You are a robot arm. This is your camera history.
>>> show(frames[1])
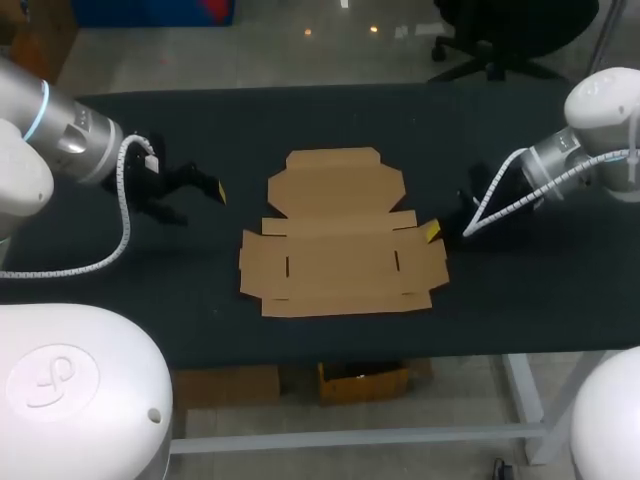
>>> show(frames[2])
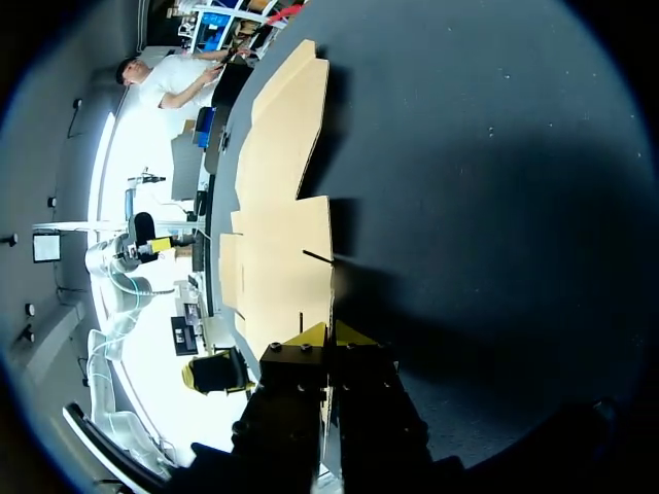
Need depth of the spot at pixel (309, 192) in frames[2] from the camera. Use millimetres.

158 mm

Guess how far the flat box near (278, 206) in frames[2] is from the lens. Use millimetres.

185 mm

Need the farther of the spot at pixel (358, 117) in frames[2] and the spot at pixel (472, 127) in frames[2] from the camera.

the spot at pixel (358, 117) in frames[2]

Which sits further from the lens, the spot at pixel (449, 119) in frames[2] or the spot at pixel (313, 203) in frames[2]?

the spot at pixel (313, 203) in frames[2]

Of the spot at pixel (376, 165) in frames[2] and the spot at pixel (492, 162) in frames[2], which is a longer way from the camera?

the spot at pixel (376, 165) in frames[2]

